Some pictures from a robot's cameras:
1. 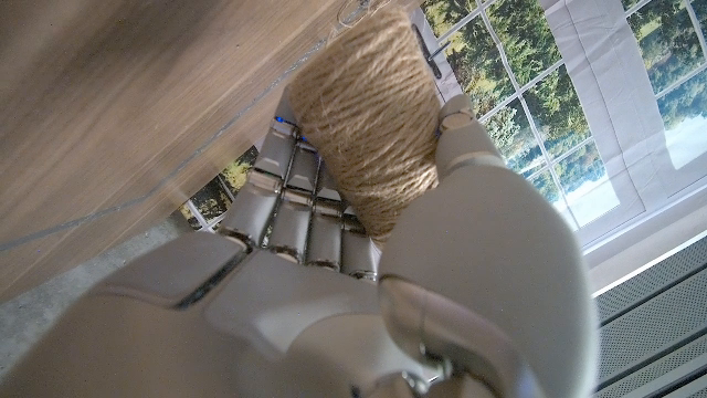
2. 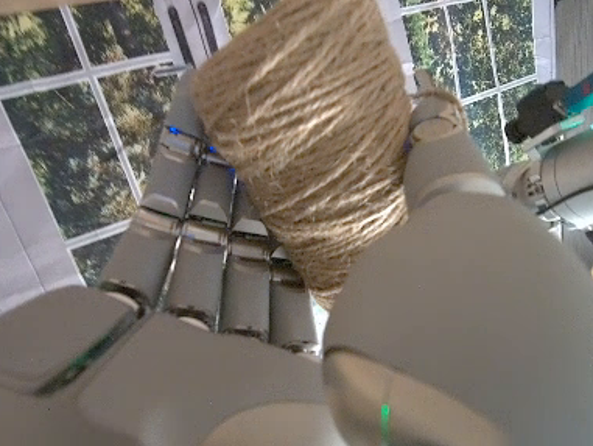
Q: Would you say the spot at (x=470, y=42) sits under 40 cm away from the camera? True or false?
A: False
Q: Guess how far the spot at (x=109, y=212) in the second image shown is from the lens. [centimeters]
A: Approximately 52.9 cm
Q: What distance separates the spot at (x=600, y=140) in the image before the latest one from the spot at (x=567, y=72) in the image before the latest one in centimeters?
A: Approximately 19.0 cm
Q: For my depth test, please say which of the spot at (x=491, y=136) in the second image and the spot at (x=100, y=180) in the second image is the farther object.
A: The spot at (x=491, y=136) in the second image
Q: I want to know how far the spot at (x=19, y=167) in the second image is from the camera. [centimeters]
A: Approximately 48.2 cm
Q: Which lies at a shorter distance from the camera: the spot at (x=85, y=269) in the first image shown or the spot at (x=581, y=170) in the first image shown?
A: The spot at (x=85, y=269) in the first image shown
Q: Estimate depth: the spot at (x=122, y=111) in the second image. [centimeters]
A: Approximately 52.9 cm
